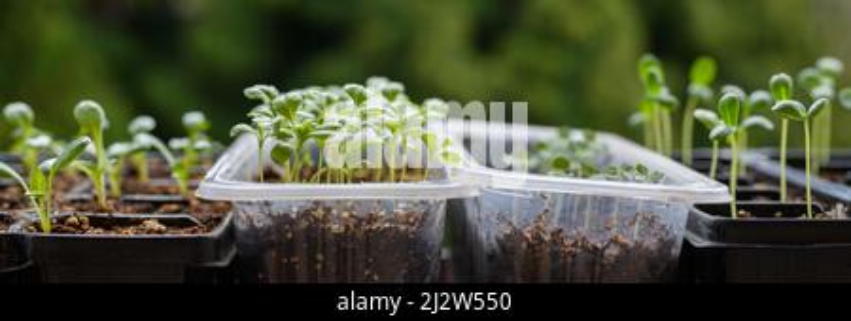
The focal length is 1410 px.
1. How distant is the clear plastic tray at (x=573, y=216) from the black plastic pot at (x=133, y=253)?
18.4 cm
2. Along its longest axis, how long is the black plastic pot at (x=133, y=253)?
8.4 cm
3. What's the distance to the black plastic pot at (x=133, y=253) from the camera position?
58.3 cm
